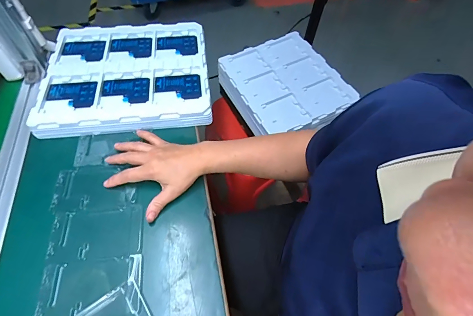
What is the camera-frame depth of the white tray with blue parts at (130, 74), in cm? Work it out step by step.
Edges: (29, 112), (210, 96)
Real span across the view ≈ 37.9 cm
Span in pixels = √((210 - 29)² + (112 - 96)²) = 182 px
Focal length ≈ 290 px
Depth = focal length · real span / span in pixels = 290 · 37.9 / 182 = 60.4 cm
